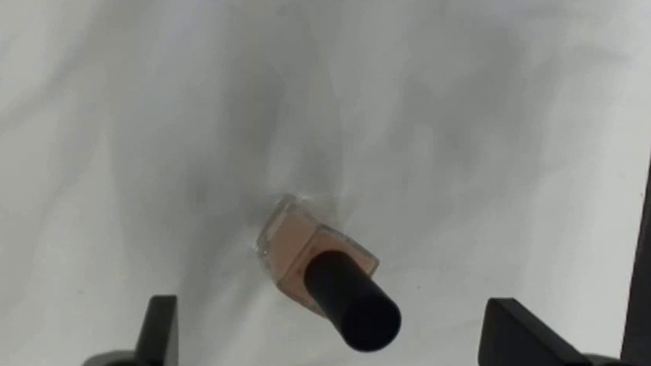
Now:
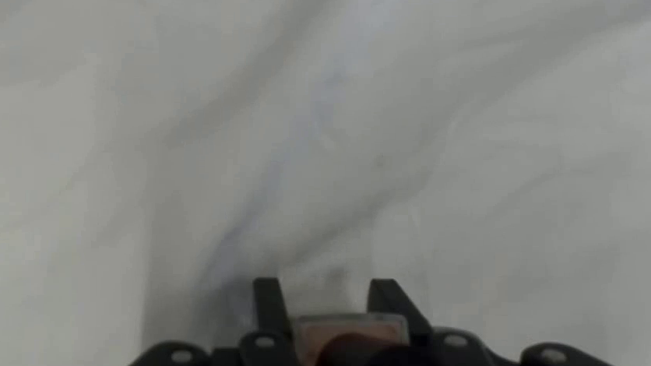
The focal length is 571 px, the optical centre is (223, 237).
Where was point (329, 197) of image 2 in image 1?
[233, 50]
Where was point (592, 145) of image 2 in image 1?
out of view
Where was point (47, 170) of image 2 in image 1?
out of view
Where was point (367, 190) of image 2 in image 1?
[267, 41]
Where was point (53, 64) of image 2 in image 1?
out of view
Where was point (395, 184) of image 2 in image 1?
[290, 34]
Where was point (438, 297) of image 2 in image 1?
[331, 131]
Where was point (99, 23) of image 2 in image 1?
out of view
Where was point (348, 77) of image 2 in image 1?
out of view
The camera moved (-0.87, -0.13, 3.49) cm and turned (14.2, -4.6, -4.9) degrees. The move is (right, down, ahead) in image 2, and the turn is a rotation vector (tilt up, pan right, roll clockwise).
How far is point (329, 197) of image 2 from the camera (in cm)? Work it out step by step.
Same point in image 1: (233, 50)
Lens distortion: small
Without the rotation = (233, 50) rotated by (-14.2, 4.6, 4.9) degrees = (287, 200)
Parallax in x = 287 - 329 = -42 px
Pixels from centre = 287 - 223 = 64 px
Depth = (focal length × move right - pixels from centre × move ahead) / parallax = (571 × (-0.87) - 64 × 3.49) / (-42) = (-496.77 - 223.36) / (-42) = -720.13 / (-42) = 17.1 cm
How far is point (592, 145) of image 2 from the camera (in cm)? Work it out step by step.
Same point in image 1: out of view, so can't triangulate
Depth by eye ≈ 17.9 cm
